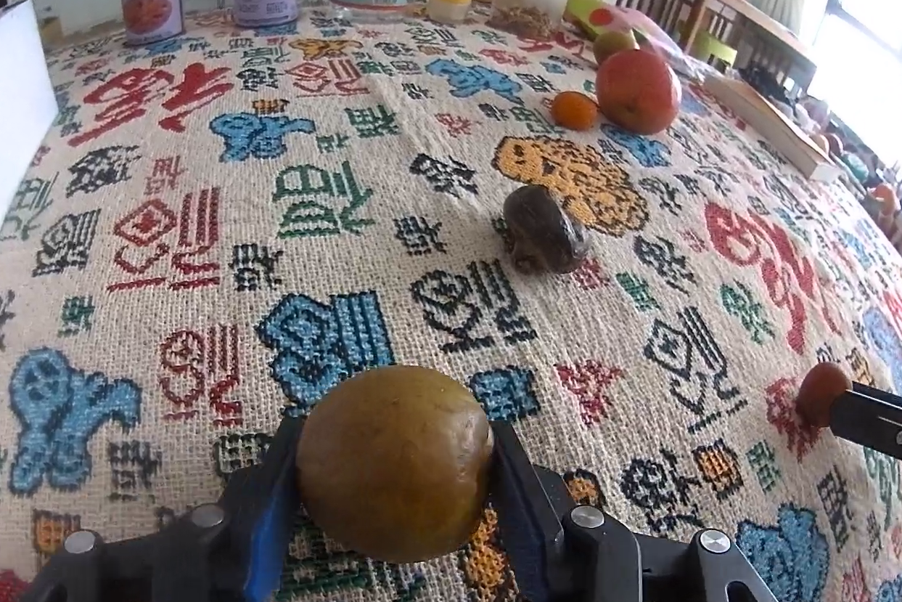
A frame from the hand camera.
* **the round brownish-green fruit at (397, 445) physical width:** 0.043 m.
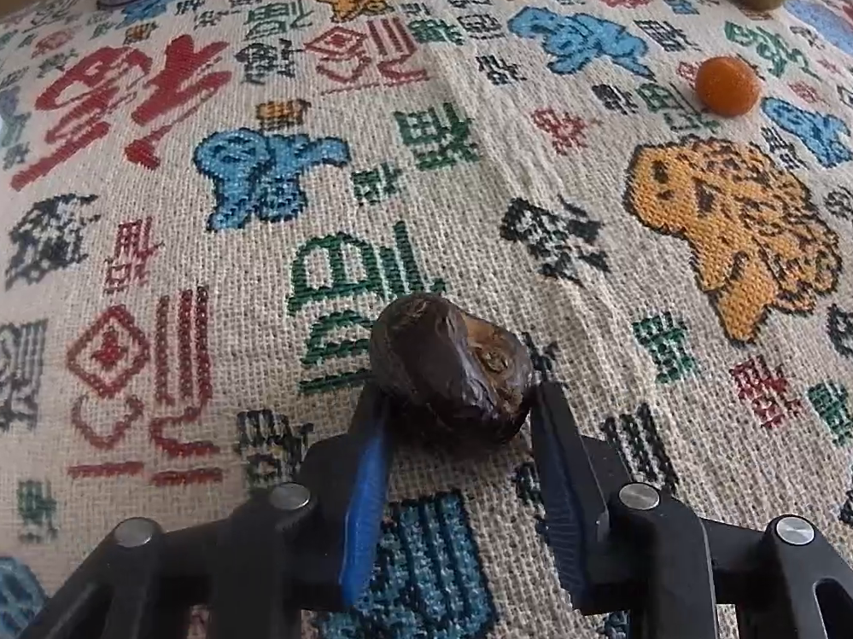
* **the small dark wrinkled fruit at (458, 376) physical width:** 0.036 m.
